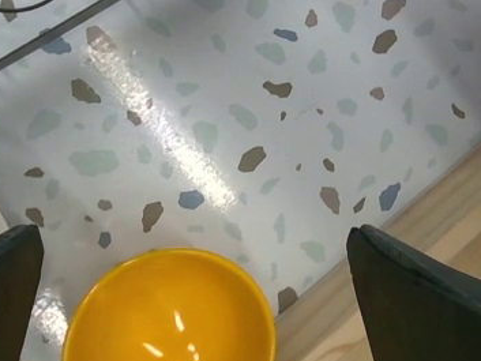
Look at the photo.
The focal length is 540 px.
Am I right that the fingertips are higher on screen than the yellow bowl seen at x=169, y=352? yes
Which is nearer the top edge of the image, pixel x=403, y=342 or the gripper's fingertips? the gripper's fingertips
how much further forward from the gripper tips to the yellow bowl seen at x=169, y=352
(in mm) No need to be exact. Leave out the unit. 35
